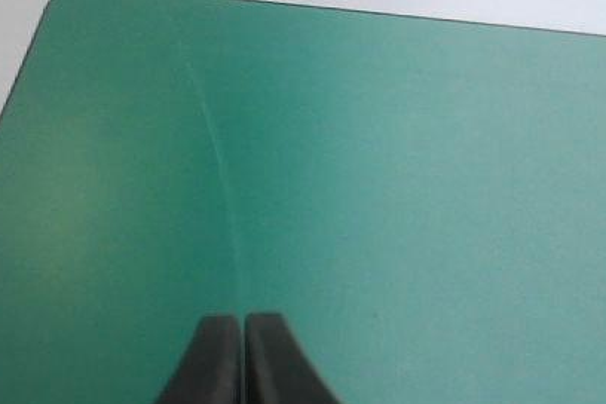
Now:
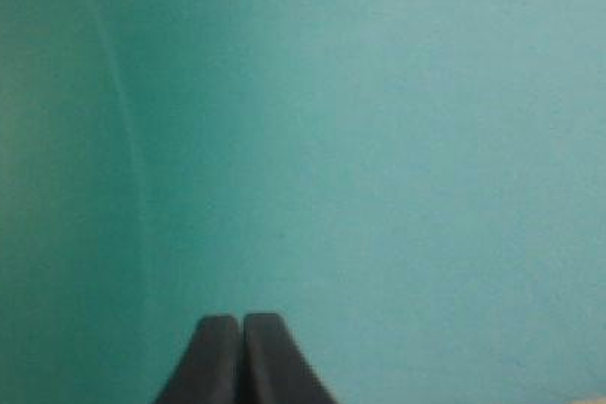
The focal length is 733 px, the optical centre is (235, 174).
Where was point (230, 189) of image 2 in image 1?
[325, 266]
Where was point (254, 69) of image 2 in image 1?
[350, 151]
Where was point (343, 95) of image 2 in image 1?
[437, 180]
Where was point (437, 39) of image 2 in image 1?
[532, 128]
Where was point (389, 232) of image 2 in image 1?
[483, 318]
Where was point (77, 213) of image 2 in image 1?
[180, 282]
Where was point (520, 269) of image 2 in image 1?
out of view
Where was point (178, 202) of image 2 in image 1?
[275, 277]
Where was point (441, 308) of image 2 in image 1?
[537, 398]
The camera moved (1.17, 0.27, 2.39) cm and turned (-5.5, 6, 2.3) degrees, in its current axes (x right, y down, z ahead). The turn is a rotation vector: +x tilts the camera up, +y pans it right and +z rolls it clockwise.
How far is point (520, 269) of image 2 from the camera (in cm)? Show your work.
Match in image 1: out of view, so can't triangulate
Depth ≈ 41.6 cm
